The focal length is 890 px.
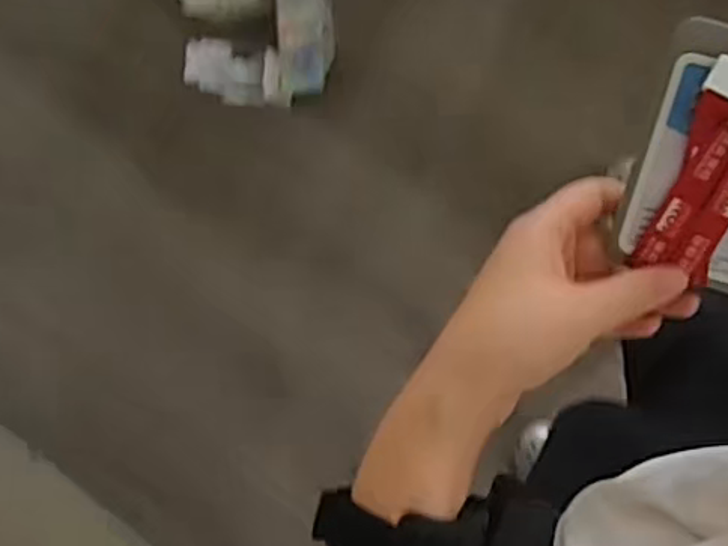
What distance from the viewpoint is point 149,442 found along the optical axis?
1.476 metres

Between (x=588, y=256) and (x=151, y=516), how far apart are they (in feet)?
4.096

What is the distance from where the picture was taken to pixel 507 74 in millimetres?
1386

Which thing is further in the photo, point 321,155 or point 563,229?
point 321,155

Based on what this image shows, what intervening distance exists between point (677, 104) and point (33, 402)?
52.19 inches

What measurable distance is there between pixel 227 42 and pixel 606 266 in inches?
41.49

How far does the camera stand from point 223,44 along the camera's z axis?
53.04 inches

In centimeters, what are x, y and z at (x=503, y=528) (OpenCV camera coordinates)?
(6.1, 11.2, 38.4)

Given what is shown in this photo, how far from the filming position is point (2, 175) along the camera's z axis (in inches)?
60.10

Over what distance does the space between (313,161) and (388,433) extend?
42.42 inches

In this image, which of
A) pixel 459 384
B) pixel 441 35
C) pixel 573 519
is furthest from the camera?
pixel 441 35

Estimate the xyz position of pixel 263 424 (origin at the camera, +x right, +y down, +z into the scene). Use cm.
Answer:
(-15.9, 24.5, 144.6)

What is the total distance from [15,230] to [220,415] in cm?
45.6

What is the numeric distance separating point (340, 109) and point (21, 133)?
54.2 cm

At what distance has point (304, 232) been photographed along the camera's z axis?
1.424 m

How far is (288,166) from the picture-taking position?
142.0 centimetres

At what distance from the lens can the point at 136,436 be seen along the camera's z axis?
1.478m

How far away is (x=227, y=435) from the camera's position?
57.56 inches

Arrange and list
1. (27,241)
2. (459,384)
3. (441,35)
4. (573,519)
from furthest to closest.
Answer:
(27,241), (441,35), (573,519), (459,384)

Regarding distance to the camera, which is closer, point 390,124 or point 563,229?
point 563,229

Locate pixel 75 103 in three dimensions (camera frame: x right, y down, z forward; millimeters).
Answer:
(-464, -276, 1498)

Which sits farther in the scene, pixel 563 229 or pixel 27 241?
pixel 27 241

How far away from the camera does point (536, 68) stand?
1381mm
